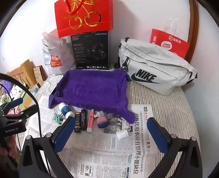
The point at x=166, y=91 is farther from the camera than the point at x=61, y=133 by 26.3 centimetres.
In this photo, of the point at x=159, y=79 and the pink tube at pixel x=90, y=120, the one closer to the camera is the pink tube at pixel x=90, y=120.
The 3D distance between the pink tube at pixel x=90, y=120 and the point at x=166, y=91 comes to 34.7 centimetres.
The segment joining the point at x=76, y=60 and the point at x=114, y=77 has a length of 26.5 centimetres.
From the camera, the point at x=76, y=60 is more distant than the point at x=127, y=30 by 7.2 centimetres.
